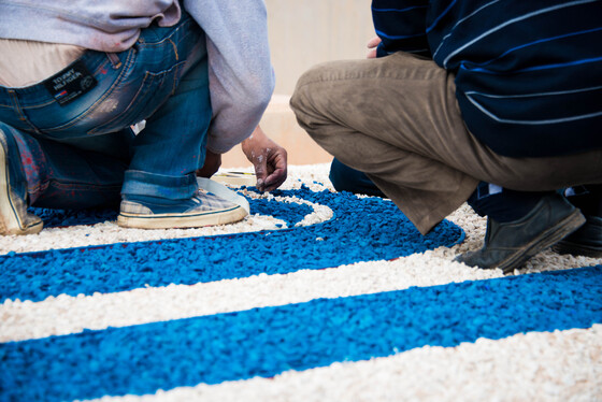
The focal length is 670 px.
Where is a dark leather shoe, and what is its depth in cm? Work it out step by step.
Position in the image: (525, 234)
Edges: (467, 264), (576, 209)
Size in the image = √((576 - 467)² + (264 - 209)²) = 122 px
Actual size ≈ 23.6 cm
Depth = focal length · actual size / size in the image = 670 · 23.6 / 122 = 129.6 cm
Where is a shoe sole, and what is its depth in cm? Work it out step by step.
Position in the image: (182, 219)
Edges: (117, 223), (247, 214)
Size in the image = √((247 - 117)² + (223 - 214)²) = 130 px
Actual size ≈ 30.8 cm
Depth = focal length · actual size / size in the image = 670 · 30.8 / 130 = 158.7 cm
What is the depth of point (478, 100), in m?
1.239
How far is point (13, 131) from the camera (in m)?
1.456
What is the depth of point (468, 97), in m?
1.255
